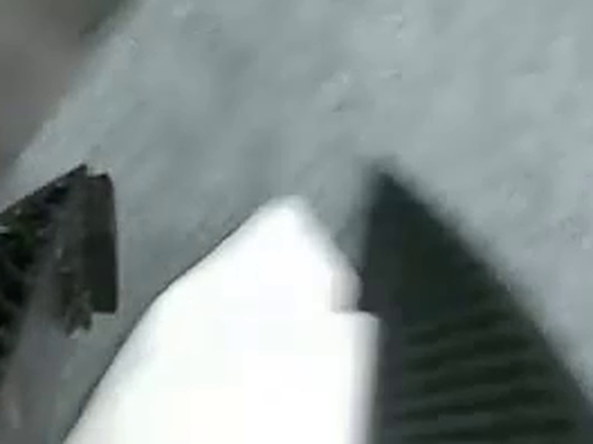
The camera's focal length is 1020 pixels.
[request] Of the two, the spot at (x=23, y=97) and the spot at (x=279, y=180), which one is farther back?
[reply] the spot at (x=279, y=180)
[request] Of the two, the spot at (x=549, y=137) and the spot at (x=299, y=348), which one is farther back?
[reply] the spot at (x=549, y=137)
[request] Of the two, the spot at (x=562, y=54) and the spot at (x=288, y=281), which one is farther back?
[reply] the spot at (x=562, y=54)
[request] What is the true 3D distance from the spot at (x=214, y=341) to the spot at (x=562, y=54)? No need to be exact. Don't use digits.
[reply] fifteen centimetres
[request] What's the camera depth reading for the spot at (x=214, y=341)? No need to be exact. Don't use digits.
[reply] twenty-six centimetres
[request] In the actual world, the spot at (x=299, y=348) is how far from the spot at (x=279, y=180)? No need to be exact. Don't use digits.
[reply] five centimetres
